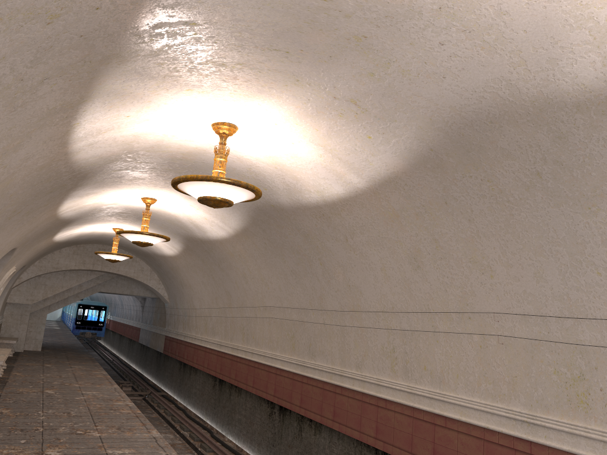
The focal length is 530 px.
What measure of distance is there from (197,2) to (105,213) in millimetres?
9494

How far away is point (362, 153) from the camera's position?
5.67 metres

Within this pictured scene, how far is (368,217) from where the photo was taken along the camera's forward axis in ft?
21.7

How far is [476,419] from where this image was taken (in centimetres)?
569

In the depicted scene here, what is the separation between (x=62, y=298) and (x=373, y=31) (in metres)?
18.8

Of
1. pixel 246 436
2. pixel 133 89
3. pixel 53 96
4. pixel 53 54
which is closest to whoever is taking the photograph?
pixel 53 54

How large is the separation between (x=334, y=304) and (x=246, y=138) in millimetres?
3390

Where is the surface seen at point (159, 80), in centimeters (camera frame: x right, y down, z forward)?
(-124, -126, 452)

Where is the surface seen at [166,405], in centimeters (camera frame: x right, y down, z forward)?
(-411, 533, 1573)

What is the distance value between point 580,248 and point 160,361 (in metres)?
18.9

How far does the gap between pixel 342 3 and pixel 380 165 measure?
2371mm

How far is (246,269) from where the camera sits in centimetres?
1136

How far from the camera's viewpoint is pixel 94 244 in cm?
1869

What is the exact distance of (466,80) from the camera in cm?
402

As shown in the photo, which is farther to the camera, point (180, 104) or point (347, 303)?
point (347, 303)

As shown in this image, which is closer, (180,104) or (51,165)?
(180,104)

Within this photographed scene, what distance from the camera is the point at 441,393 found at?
622 cm

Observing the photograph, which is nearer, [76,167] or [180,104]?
[180,104]

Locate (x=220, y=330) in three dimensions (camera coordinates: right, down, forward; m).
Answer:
(-2.24, 2.77, 14.14)

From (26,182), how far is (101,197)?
3879mm

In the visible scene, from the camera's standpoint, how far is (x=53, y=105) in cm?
408

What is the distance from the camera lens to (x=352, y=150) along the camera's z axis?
5708mm

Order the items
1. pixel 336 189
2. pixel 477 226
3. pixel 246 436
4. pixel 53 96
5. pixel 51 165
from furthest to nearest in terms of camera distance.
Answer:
1. pixel 246 436
2. pixel 336 189
3. pixel 51 165
4. pixel 477 226
5. pixel 53 96
